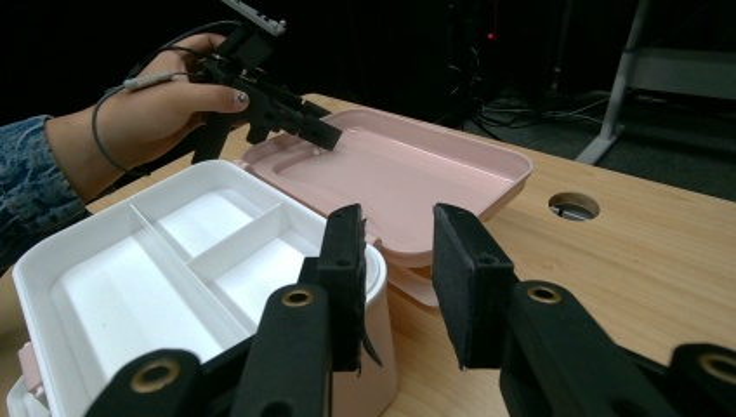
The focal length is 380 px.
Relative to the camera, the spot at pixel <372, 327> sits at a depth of 8 inches.
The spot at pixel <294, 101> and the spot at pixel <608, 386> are 15 inches apart.
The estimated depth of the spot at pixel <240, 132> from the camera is 27 inches.
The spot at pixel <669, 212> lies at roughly 15 inches from the camera.
